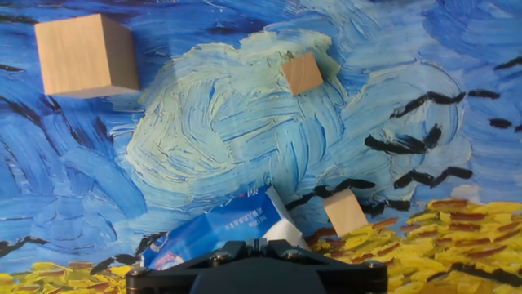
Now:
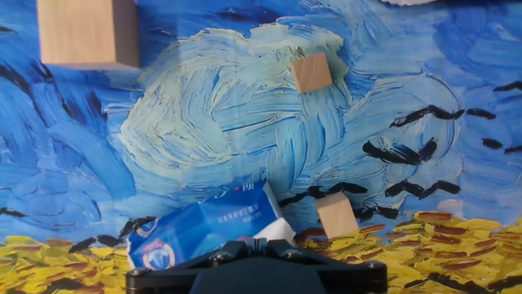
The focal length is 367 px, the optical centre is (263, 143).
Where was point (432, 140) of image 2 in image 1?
[436, 126]
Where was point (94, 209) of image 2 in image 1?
[109, 230]
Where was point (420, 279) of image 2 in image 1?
[443, 271]
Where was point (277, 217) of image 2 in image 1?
[281, 219]
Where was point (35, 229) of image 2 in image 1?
[57, 255]
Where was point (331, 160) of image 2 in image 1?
[334, 158]
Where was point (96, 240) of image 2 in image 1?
[114, 260]
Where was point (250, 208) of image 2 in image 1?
[255, 212]
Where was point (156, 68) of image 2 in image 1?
[154, 88]
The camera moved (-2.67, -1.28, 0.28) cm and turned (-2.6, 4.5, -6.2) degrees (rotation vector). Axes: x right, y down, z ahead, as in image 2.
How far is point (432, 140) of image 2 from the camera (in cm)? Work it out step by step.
Same point in image 1: (436, 126)
Lens distortion: small
Without the rotation = (436, 126) rotated by (2.6, -4.5, 6.2) degrees = (404, 127)
Shift in x = 404 - 432 = -28 px
Pixels from centre = 404 - 263 = 141 px
Depth = (focal length * move right - pixels from centre * move ahead) / shift = (367 * (-2.67) - 141 * 0.28) / (-28) = (-979.89 - 39.48) / (-28) = -1019.37 / (-28) = 36.4 cm
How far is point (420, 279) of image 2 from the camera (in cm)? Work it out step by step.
Same point in image 1: (443, 271)
Lens distortion: small
Without the rotation = (443, 271) rotated by (2.6, -4.5, 6.2) degrees = (393, 265)
Shift in x = 393 - 420 = -27 px
Pixels from centre = 393 - 263 = 130 px
Depth = (focal length * move right - pixels from centre * move ahead) / shift = (367 * (-2.67) - 130 * 0.28) / (-27) = (-979.89 - 36.4) / (-27) = -1016.29 / (-27) = 37.6 cm
